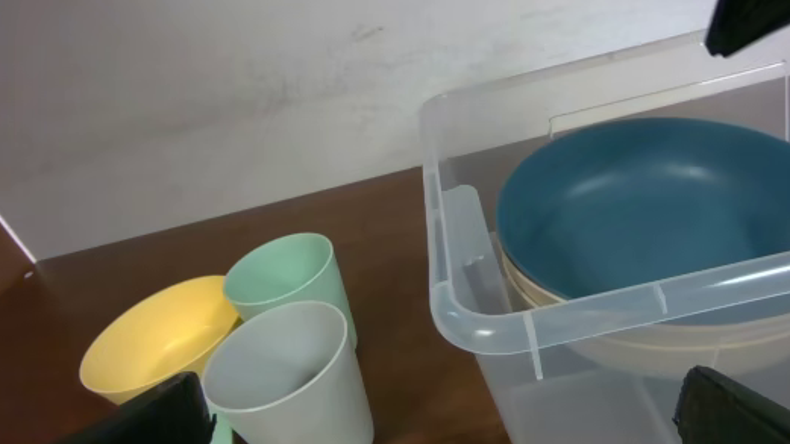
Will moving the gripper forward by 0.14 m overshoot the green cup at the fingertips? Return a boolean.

false

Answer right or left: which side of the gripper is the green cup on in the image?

left

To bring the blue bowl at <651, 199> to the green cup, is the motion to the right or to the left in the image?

left

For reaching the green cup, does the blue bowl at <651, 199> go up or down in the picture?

down

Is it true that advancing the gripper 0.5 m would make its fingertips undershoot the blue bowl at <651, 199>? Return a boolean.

false

